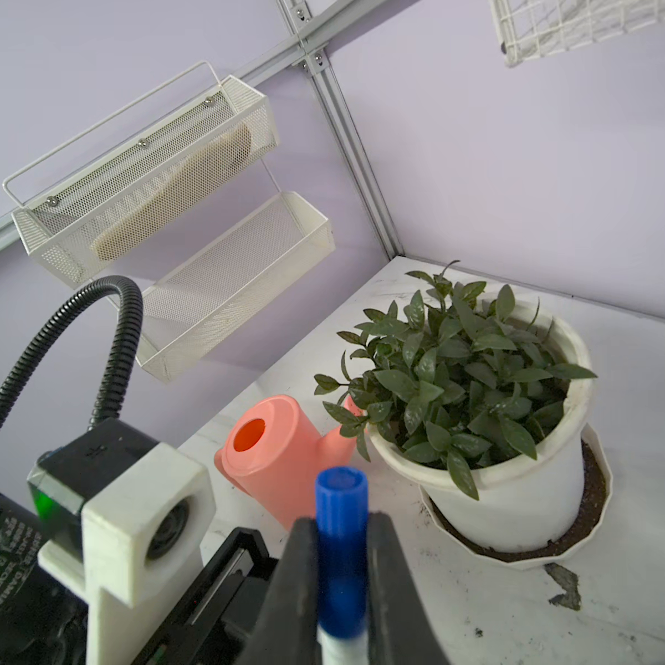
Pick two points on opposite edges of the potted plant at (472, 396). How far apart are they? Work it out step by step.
Physical size ≈ 20.9 cm
Opposite edges: (365, 312), (583, 483)
Size in the image = √((583 - 365)² + (483 - 312)²) = 277 px
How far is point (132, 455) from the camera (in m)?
0.121
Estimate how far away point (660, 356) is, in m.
0.373
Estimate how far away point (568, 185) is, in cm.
42.0
